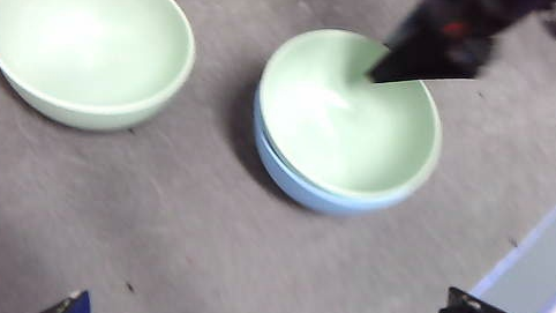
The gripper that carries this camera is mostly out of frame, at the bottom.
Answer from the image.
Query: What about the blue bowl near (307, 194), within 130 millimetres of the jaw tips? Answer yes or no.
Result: no
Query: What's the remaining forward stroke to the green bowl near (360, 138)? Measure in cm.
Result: about 31.3 centimetres
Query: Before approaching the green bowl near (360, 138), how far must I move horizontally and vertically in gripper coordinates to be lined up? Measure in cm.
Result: right by 7.7 centimetres, down by 3.2 centimetres
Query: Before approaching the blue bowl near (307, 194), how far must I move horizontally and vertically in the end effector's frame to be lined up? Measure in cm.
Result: right by 2.8 centimetres, down by 5.2 centimetres
